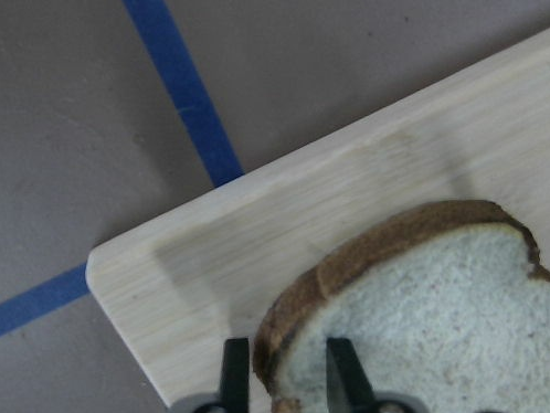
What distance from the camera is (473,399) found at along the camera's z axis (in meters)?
0.178

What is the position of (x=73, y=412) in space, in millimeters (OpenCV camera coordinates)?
(-68, 70, 173)

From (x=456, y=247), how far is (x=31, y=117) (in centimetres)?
12.4

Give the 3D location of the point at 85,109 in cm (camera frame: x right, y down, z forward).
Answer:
(-5.2, -2.7, 13.8)

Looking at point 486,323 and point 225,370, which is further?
point 486,323

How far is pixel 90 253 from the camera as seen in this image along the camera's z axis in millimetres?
152

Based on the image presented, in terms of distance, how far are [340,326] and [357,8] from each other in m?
0.092

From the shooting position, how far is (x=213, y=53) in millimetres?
141

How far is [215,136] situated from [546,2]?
0.110 m

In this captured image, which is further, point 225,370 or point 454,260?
point 454,260

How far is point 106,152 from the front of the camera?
14.4 cm

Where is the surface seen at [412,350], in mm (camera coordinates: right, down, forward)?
(42, 44, 163)

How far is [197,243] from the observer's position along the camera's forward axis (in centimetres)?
14.6

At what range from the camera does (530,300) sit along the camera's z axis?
0.165 m

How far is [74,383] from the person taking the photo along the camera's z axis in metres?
0.169

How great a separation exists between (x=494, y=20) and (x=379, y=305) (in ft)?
0.306

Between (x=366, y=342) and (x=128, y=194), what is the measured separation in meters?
0.083

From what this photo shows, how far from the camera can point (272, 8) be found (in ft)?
0.461

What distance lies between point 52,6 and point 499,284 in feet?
0.489

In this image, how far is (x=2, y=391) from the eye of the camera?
163 mm
